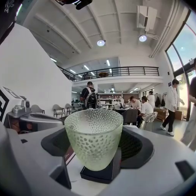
the surface at (57,73) distance to camera - 215cm
the surface at (126,59) z distance from camera - 386cm
farther target (the surface at (43,76), the surface at (78,97)) - The surface at (78,97)
the surface at (107,103) distance from viewpoint - 426cm
the surface at (83,91) range from camera - 148cm
the surface at (117,73) depth estimate - 419cm
